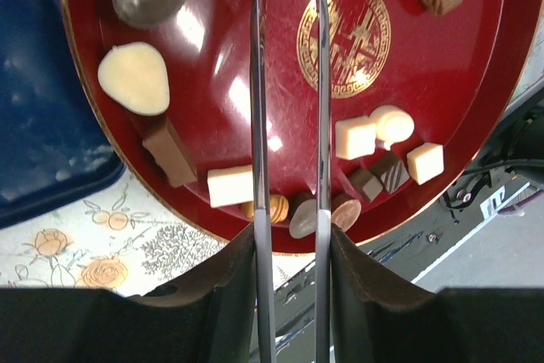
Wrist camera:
In a per-half count of items, which half's total, right or left, does the red plate @ (434, 64) not add to?
[a] right
[b] left

[b] left

Going by the picture, should the red plate @ (434, 64) be shifted right or left to make it more off-centre?
[a] left
[b] right

[b] right

